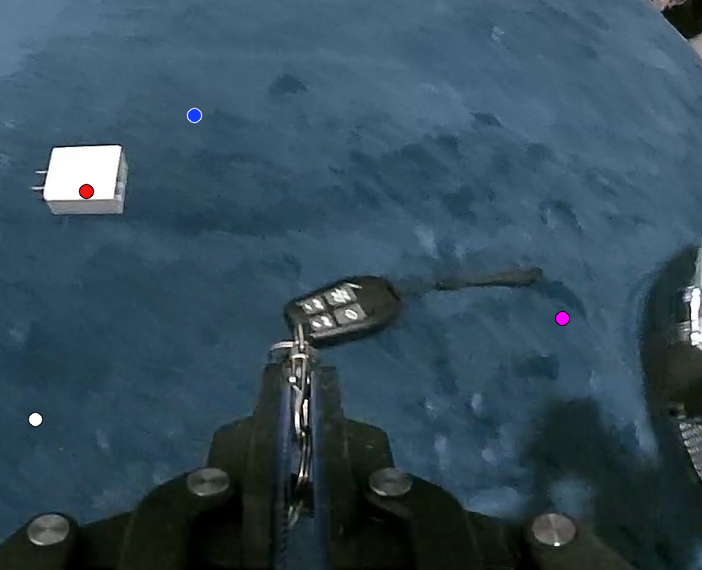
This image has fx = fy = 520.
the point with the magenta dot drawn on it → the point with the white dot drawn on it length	12.2 inches
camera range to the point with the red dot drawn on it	10.9 inches
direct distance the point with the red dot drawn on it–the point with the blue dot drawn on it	4.3 inches
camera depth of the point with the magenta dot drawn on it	12.3 inches
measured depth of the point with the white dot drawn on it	9.0 inches
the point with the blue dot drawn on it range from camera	13.8 inches
